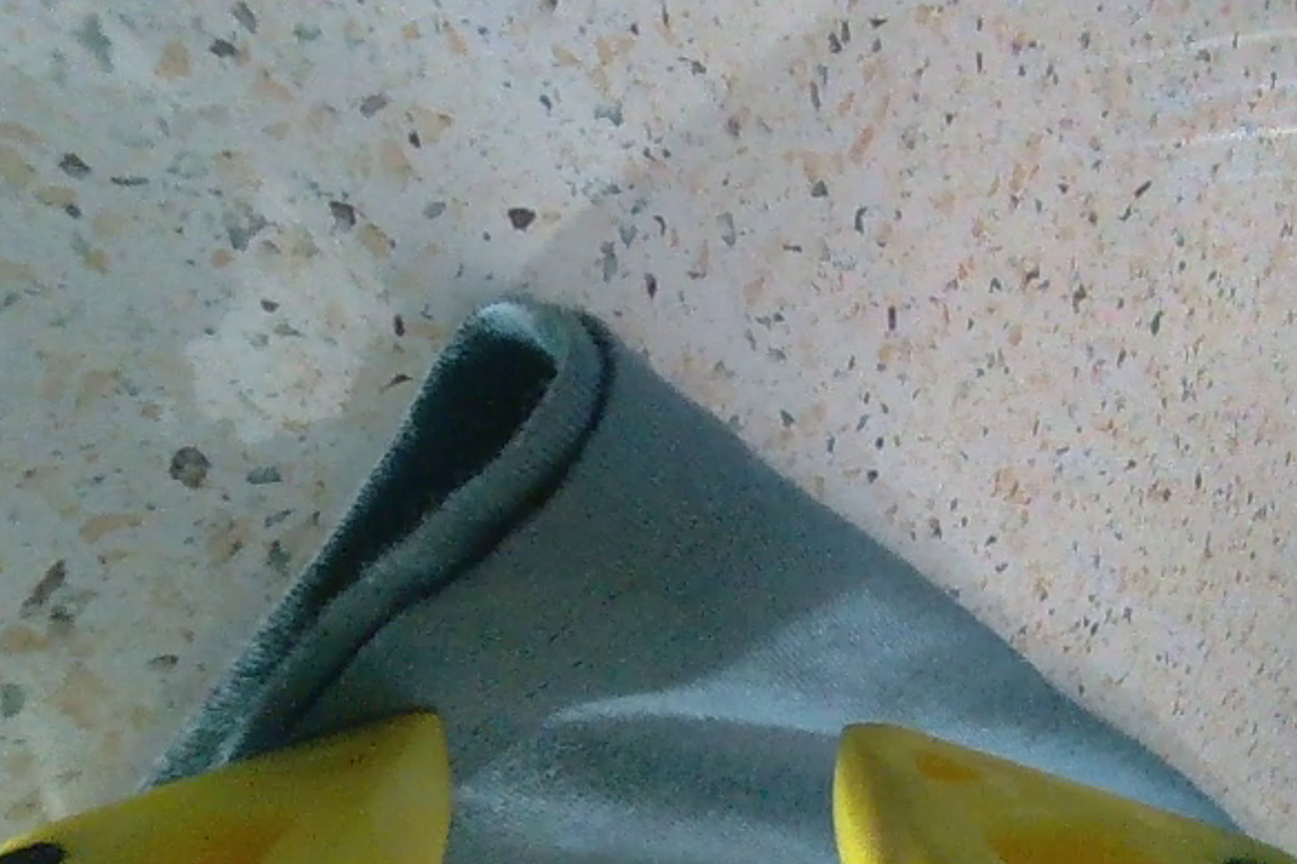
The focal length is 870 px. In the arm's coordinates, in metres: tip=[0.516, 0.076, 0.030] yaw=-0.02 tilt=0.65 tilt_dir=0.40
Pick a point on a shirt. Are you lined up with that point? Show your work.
Shirt: at (649, 605)
Spot straight below the gripper: (576, 713)
Error right in the image ≈ 0.010 m
Error up in the image ≈ 0.012 m
Image right, in the arm's axes = (cos(yaw), sin(yaw)) = (cos(-0.02), sin(-0.02)) = (1.000, -0.020)
Image up, in the arm's axes = (-sin(yaw), cos(yaw)) = (0.020, 1.000)
Move = error right × image right + error up × image up = 0.010 × (1.000, -0.020) + 0.012 × (0.020, 1.000) = (0.010, 0.012) m
New position = tip + move = (0.516, 0.076) + (0.010, 0.012) = (0.526, 0.088) m
Length of the move = √(0.010² + 0.012²) = 0.016 m
Lined up (within 0.02 m)? 0.016 < 0.02, so yes
